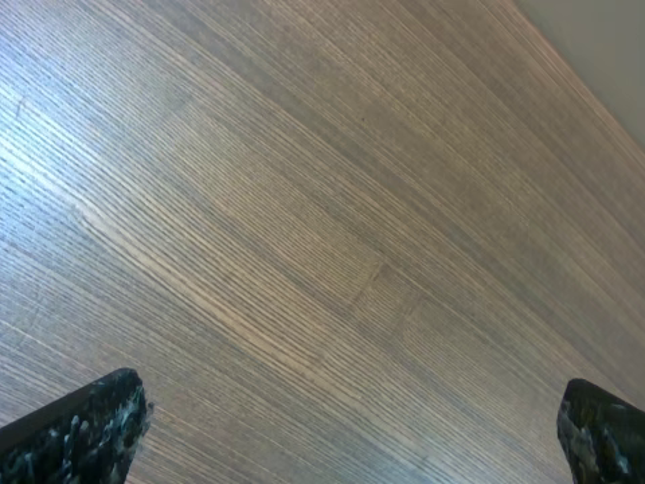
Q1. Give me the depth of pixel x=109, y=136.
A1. That's 25.9 centimetres.

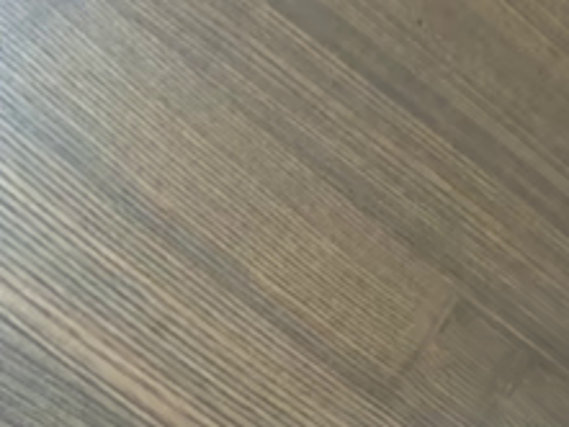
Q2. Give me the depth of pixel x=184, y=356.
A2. That's 26.9 centimetres.

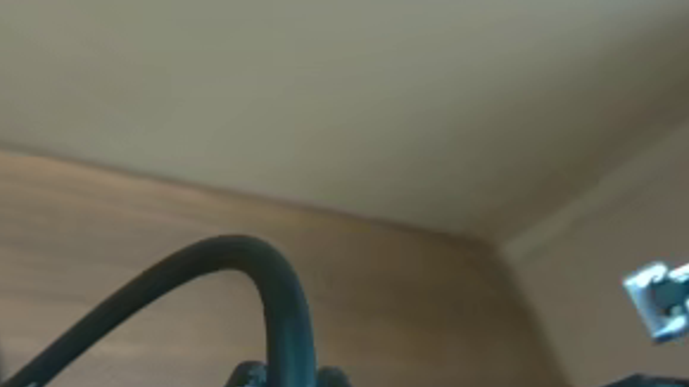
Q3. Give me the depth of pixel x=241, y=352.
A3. That's 66.4 centimetres.

